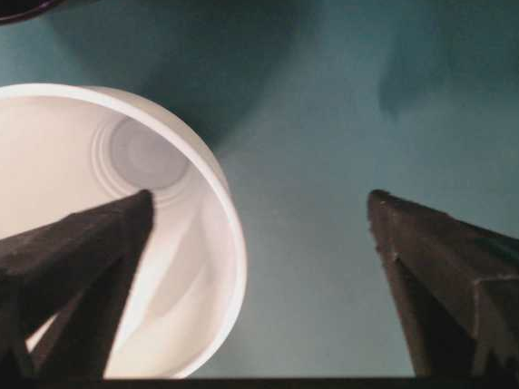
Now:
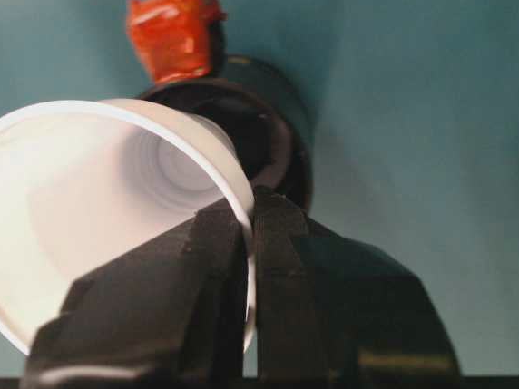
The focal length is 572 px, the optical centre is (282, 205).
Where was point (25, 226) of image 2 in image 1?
out of view
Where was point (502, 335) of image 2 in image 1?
[486, 192]
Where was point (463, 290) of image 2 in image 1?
[428, 122]
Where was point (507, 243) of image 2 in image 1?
[487, 44]
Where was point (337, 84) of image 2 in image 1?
out of view
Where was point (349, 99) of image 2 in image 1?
out of view
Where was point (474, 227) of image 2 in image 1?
[439, 18]
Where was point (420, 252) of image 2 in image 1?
[363, 62]
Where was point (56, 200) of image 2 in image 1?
out of view
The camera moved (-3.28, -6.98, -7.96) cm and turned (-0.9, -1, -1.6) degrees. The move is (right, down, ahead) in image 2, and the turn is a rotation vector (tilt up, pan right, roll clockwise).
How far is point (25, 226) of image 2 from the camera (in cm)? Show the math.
In image 1: out of view, so can't triangulate
Depth ≈ 14.0 cm
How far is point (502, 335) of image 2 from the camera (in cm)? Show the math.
In image 1: (486, 192)
Lens distortion: small
With the camera's turn undone = (486, 192) rotated by (0.9, 1, 1.6) degrees = (498, 189)
Shift in y = 189 - 335 = -146 px
Pixels from centre = 189 - 205 = -16 px
Depth = (focal length * move down - pixels from centre * move ahead) / shift = (572 * (-6.98) - (-16) * (-7.96)) / (-146) = (-3992.56 - 127.36) / (-146) = -4119.92 / (-146) = 28.2 cm
